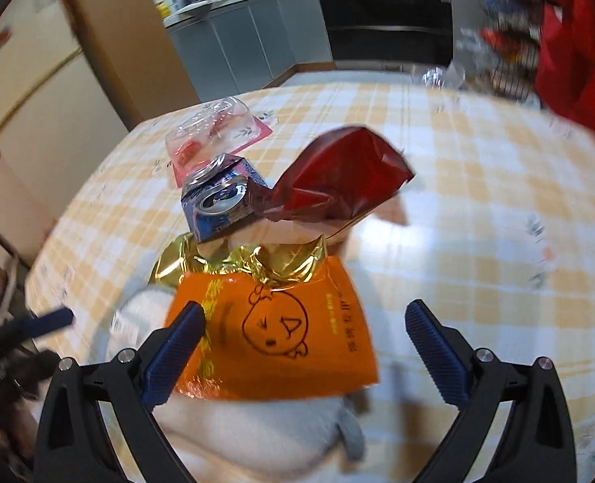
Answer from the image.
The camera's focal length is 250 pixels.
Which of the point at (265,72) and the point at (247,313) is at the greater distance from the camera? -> the point at (265,72)
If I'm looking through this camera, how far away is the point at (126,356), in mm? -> 65 mm
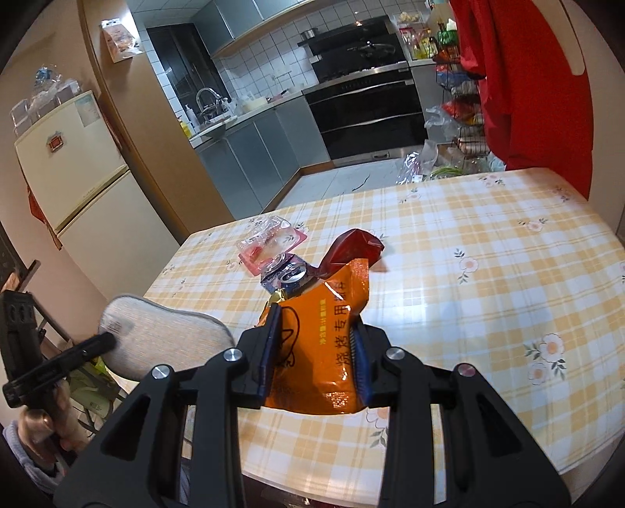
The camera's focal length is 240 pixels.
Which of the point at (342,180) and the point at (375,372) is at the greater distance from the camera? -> the point at (342,180)
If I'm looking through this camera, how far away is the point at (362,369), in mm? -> 77 mm
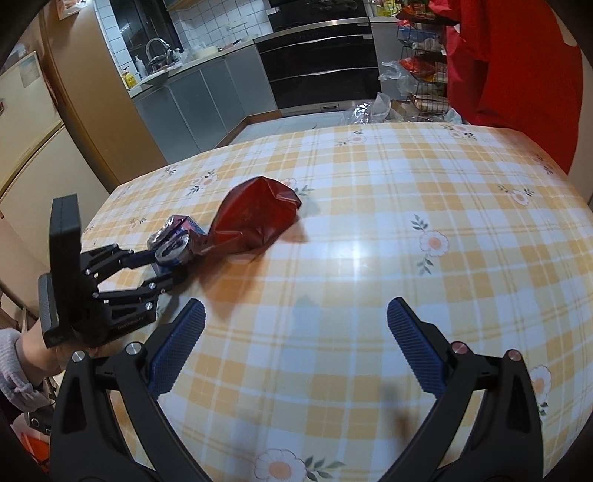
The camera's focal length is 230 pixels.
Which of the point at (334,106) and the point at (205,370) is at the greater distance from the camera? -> the point at (334,106)
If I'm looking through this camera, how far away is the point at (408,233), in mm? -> 201 mm
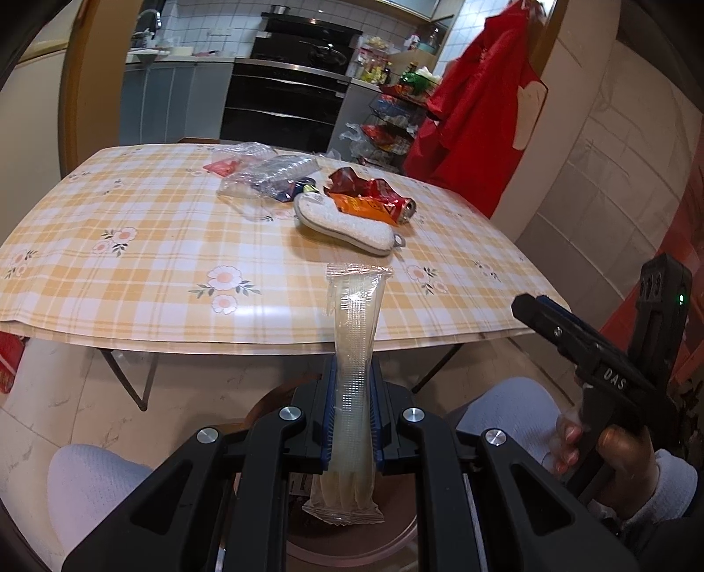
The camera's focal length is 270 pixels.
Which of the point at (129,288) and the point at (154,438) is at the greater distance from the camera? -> the point at (154,438)
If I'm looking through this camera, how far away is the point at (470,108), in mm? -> 657 mm
